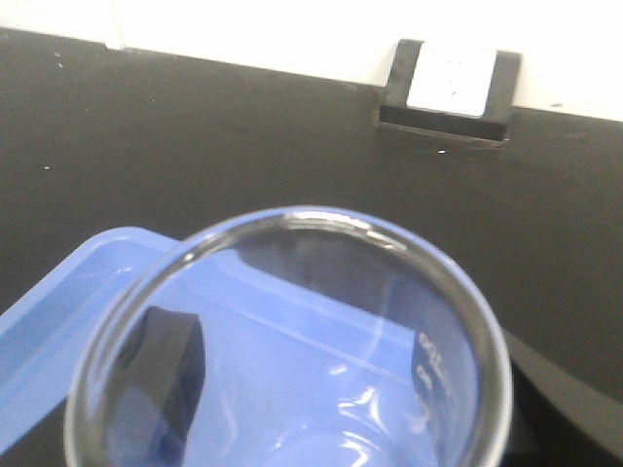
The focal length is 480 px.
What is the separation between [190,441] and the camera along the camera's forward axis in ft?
0.322

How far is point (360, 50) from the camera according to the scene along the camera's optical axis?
64.4cm

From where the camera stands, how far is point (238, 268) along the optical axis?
0.105 meters

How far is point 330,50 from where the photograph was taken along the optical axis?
0.659m

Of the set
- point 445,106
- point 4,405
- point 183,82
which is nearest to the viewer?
point 4,405

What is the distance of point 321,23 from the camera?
2.093 ft

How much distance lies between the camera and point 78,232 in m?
0.455

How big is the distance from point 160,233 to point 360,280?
0.380 metres

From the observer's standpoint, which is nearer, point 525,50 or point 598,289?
point 598,289

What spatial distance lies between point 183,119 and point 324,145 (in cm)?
18.4

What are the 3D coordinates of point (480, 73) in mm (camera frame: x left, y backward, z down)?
(-201, -574, -171)

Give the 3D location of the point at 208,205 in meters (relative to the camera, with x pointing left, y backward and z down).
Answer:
(0.102, -0.483, -0.012)

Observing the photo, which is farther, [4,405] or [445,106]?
[445,106]

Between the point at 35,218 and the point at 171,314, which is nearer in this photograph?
the point at 171,314

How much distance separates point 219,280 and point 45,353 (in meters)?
0.325

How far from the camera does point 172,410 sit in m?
0.092

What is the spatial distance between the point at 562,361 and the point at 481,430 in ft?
1.090

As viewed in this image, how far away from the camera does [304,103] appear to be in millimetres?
625

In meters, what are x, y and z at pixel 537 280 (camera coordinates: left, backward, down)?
(-0.194, -0.413, 0.054)

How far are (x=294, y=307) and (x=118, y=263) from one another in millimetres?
335

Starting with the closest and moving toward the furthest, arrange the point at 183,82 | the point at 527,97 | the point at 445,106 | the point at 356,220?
the point at 356,220
the point at 445,106
the point at 527,97
the point at 183,82

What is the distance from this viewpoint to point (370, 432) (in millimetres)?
113

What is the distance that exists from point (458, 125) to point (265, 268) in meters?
0.509
